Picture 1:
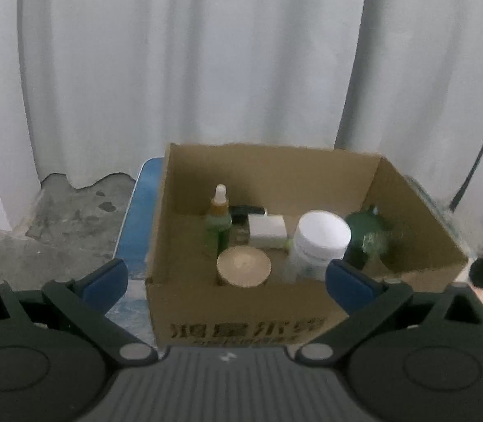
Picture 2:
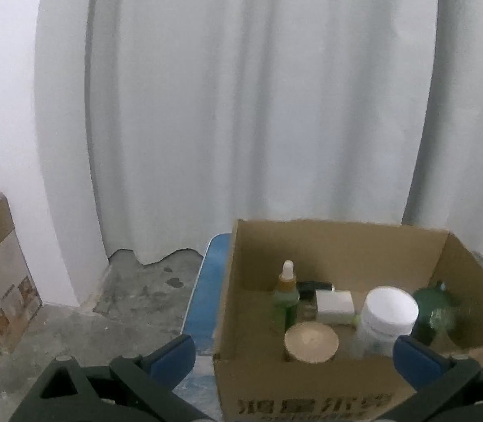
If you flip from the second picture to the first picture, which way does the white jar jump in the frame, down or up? up
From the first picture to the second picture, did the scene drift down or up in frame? down
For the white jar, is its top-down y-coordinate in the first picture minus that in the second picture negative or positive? negative
